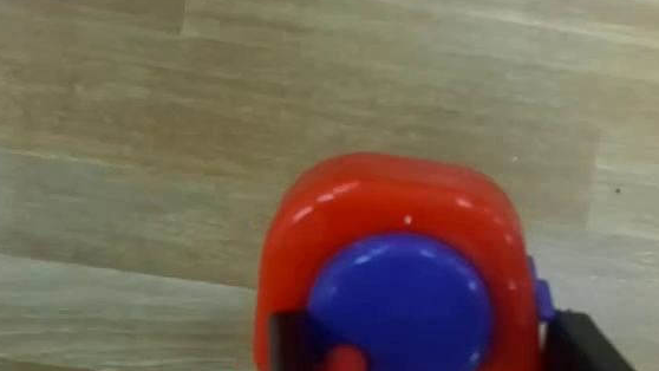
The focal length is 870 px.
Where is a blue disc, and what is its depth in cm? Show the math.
Pixel: (399, 304)
Edges: (362, 352), (467, 261)
Apparent span = √((467 - 362)² + (352 - 261)²) = 139 px
Physical span ≈ 2.6 cm
Distance from the camera = focal length × physical span / apparent span = 870 × 2.6 / 139 = 16.3 cm
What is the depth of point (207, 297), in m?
0.23
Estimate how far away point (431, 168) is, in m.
0.17
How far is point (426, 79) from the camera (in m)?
0.22
